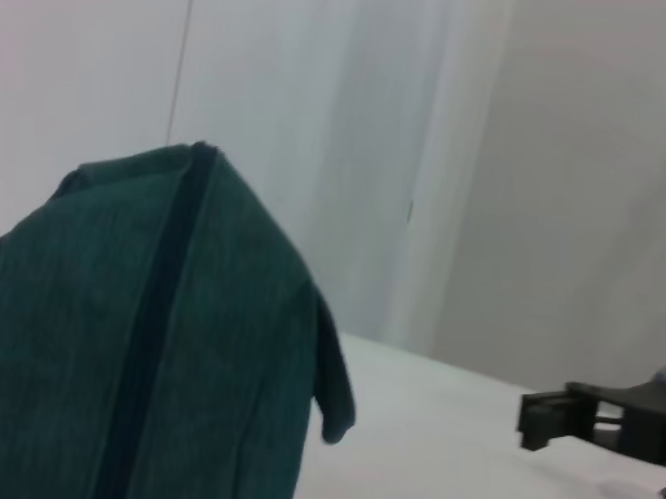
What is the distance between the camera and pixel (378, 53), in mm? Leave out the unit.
1109
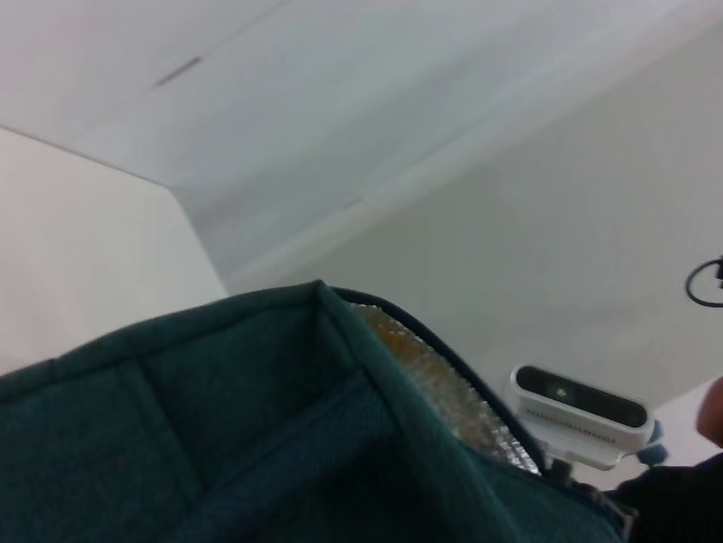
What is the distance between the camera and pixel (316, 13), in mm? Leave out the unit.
614
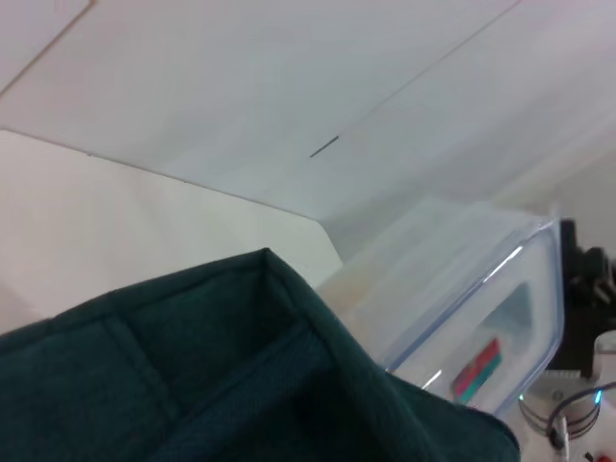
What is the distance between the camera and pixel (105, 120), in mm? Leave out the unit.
475
